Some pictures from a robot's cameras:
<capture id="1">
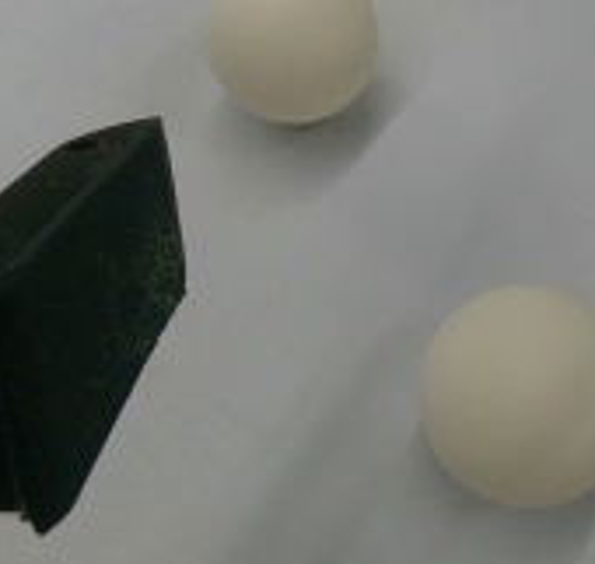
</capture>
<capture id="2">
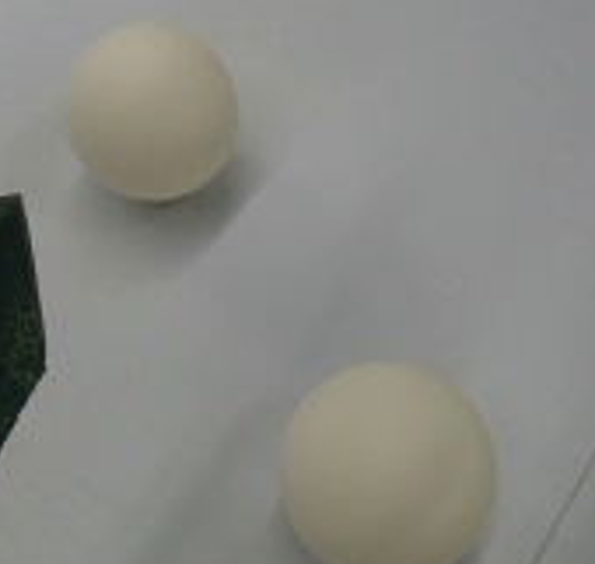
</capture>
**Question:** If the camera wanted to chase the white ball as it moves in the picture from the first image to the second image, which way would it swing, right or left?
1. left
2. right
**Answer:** 1. left

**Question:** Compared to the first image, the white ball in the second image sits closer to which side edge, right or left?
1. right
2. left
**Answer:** 2. left

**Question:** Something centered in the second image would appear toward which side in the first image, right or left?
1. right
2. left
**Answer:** 1. right

